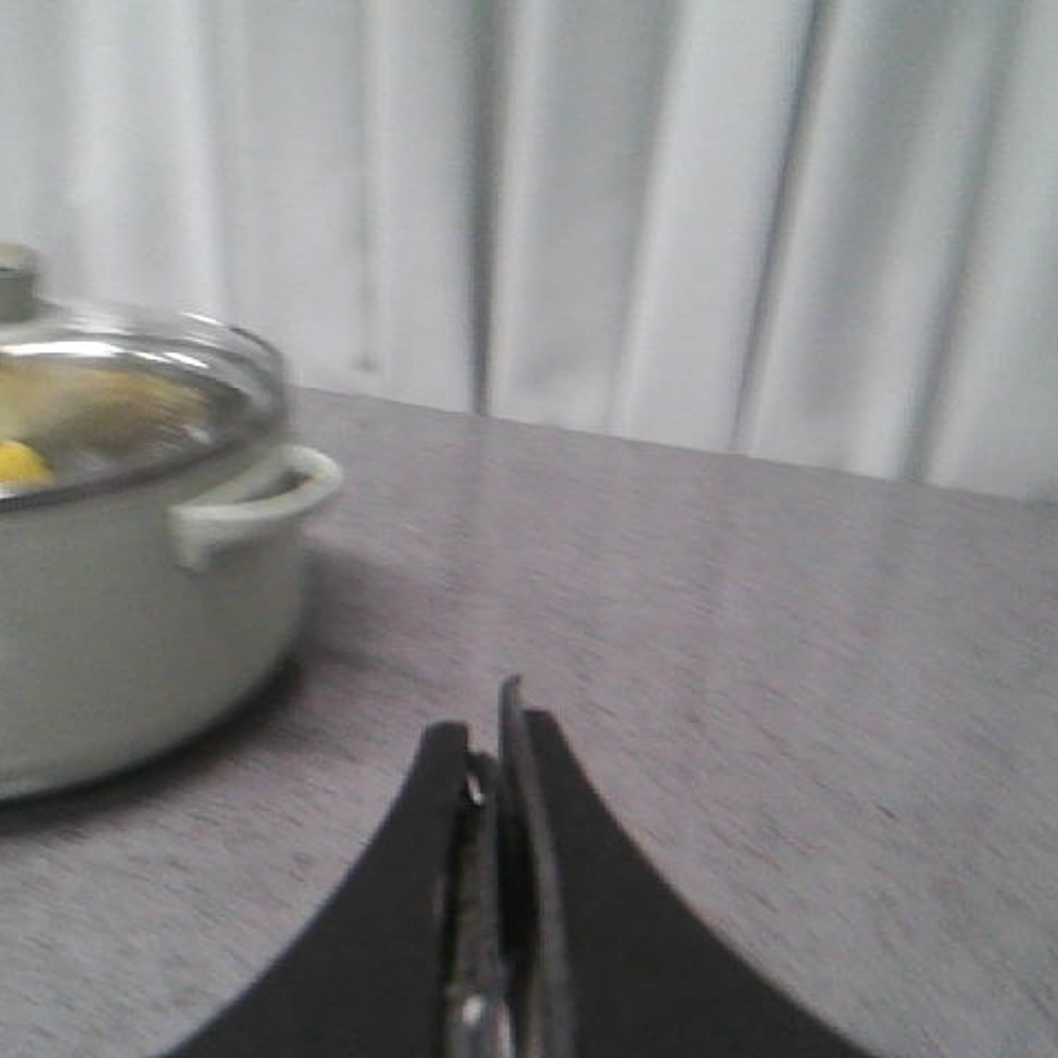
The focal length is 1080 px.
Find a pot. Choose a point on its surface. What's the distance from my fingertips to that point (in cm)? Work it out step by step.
Where the fingertips would meet: at (501, 801), depth ≈ 11.7 cm
Pot: at (42, 505), depth ≈ 35.9 cm
Ahead = object depth - fingertip depth = 35.9 - 11.7 = 24.2 cm
Right of the fingertips ≈ -14.5 cm
Down from the fingertips ≈ -3.1 cm
Total distance = √(ahead² + right² + down²) = √(24.2² + (-14.5)² + (-3.1)²) = 28.4 cm
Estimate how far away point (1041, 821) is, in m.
0.44
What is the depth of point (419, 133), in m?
0.74
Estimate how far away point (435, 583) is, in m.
0.59
